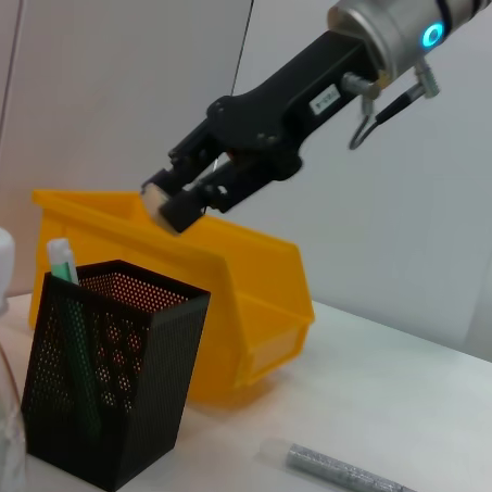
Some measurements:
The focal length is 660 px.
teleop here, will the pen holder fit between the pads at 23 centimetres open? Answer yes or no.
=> Yes.
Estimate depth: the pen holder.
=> Approximately 36.6 centimetres.
